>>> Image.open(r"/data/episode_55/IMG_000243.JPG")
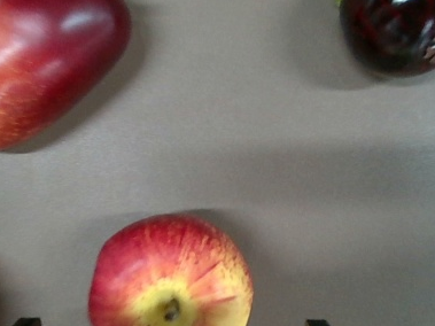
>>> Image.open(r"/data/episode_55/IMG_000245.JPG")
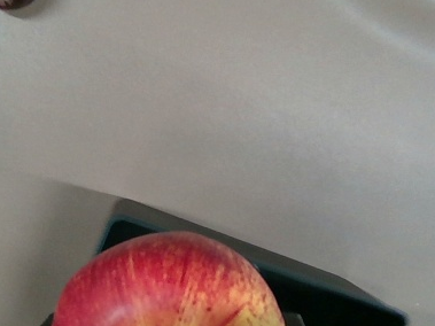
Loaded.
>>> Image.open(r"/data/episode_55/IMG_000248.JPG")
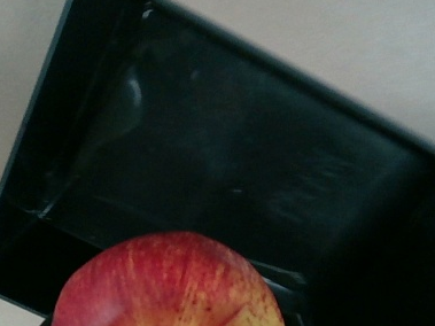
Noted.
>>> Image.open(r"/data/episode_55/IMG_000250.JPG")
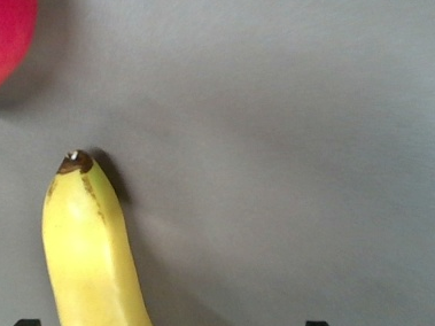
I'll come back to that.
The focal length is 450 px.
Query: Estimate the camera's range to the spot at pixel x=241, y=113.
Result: 20.5 centimeters
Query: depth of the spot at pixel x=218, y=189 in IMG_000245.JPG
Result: 49.1 centimeters
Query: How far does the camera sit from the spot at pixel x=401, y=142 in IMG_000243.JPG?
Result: 23.9 centimeters
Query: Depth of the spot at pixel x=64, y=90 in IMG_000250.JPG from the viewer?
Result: 20.4 centimeters
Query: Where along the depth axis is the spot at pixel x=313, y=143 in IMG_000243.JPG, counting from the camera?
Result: 24.0 centimeters
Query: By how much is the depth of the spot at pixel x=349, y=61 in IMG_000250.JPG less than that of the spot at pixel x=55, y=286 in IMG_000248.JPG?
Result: 15.2 centimeters
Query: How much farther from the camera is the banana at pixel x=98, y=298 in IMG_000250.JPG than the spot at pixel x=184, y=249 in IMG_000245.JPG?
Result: 6.7 centimeters
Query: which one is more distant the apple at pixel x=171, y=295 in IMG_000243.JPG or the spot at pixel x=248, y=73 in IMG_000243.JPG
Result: The spot at pixel x=248, y=73 in IMG_000243.JPG
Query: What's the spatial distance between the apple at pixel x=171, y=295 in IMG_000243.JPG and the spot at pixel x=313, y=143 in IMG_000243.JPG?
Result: 11.2 centimeters
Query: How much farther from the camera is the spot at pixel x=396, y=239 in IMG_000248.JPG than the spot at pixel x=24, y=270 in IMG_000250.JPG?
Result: 16.5 centimeters
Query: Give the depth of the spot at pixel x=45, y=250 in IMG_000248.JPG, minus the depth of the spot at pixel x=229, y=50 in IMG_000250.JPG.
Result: 17.9 centimeters
